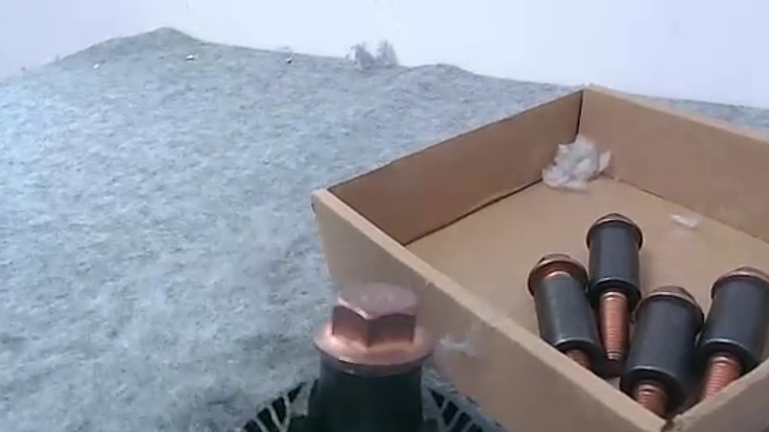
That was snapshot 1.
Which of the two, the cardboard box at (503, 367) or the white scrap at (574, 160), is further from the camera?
the white scrap
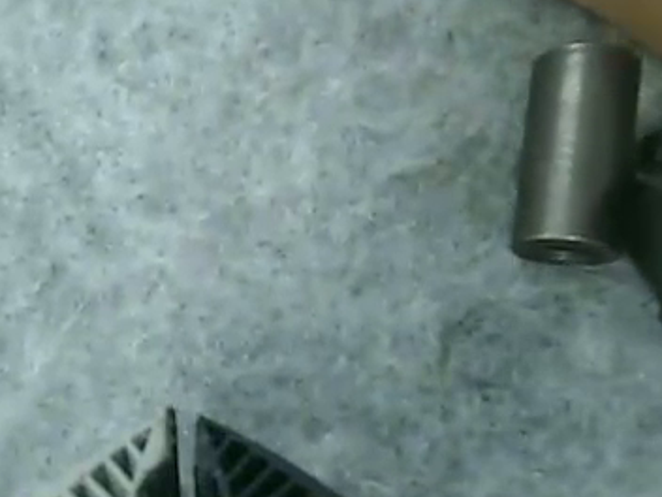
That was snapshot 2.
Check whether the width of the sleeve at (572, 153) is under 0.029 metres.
yes
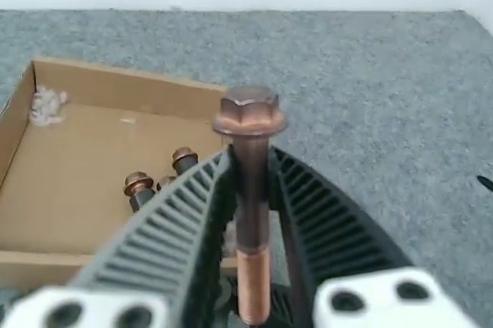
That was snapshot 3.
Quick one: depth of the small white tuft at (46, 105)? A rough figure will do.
0.31 metres
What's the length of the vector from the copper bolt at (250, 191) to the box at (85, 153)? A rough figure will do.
0.24 metres
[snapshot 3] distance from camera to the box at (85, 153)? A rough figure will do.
0.31 metres
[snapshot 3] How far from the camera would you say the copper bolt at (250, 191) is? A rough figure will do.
0.12 metres
